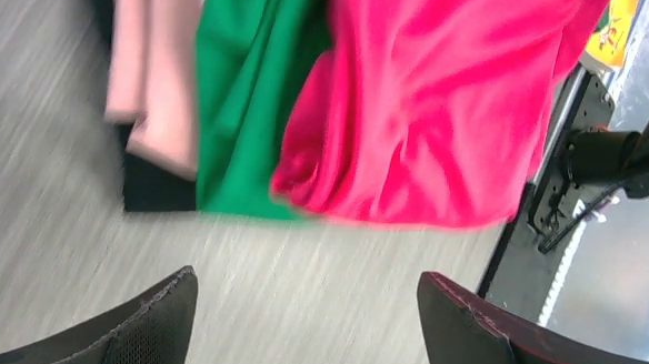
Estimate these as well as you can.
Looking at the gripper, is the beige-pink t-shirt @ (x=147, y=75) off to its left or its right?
Left

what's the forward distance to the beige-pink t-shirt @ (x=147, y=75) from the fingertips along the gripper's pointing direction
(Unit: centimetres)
10.1 centimetres

